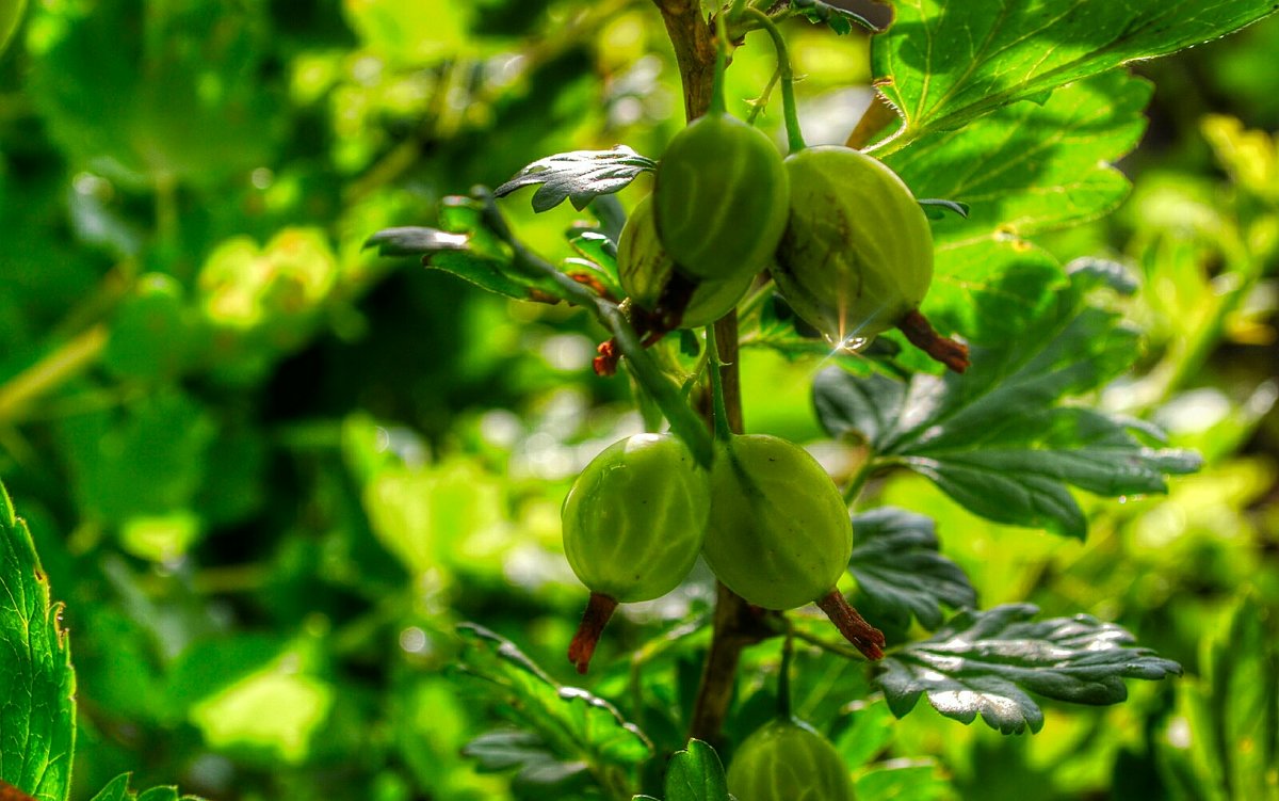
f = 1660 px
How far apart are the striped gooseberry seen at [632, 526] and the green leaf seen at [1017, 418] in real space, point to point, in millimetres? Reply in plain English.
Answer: The segment joining the striped gooseberry seen at [632, 526] and the green leaf seen at [1017, 418] has a length of 59 millimetres.
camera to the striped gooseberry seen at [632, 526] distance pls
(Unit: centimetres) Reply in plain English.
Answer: The range from the camera to the striped gooseberry seen at [632, 526] is 12.2 centimetres.
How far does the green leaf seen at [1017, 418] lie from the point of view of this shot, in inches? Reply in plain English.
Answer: In camera coordinates, the green leaf seen at [1017, 418] has a depth of 6.6 inches.
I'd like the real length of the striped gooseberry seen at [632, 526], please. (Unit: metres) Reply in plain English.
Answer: The real-world length of the striped gooseberry seen at [632, 526] comes to approximately 0.019 metres.
